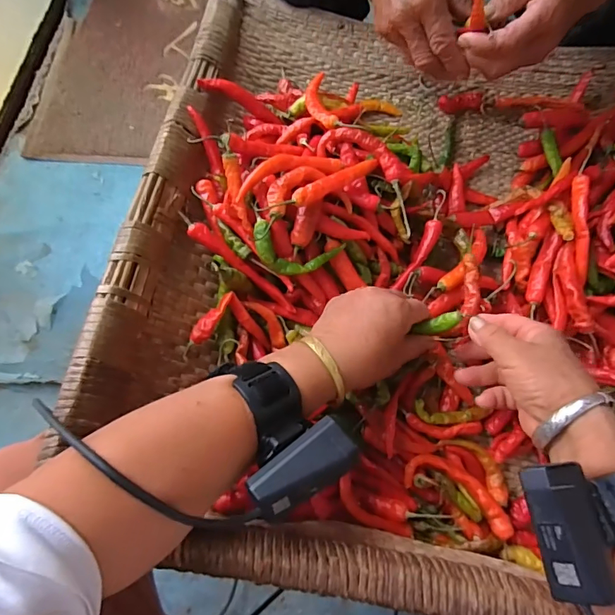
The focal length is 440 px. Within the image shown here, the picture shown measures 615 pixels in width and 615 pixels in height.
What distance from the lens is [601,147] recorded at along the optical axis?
46.2 centimetres

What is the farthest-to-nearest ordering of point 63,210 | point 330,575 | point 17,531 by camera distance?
point 63,210 > point 330,575 > point 17,531

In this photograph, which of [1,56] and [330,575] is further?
[1,56]

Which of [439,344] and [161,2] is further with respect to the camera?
[161,2]

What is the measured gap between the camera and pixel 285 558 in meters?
0.274

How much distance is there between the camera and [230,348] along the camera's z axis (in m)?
0.390

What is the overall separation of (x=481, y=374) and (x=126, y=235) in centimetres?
31.3

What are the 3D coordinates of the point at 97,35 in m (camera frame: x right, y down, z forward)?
(-0.481, -0.624, 1.006)

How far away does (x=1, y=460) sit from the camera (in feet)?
0.976

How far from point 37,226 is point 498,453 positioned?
0.867 metres

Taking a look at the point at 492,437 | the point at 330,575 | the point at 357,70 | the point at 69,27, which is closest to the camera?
the point at 330,575

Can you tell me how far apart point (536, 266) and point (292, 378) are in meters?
0.277

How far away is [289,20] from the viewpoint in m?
0.540

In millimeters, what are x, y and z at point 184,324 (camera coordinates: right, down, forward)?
(-108, 15, 386)

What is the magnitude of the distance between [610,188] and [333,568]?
1.401ft

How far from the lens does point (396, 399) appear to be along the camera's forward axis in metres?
0.383

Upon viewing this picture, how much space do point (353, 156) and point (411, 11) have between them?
0.128 meters

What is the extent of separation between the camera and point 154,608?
0.356m

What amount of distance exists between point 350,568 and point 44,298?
75.8 centimetres

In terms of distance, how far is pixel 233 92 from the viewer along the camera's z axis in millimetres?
454

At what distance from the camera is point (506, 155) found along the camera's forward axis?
494mm

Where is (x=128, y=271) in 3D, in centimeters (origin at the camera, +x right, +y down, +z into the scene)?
(-14.1, -2.8, 34.5)

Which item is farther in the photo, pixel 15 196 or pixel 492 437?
pixel 15 196
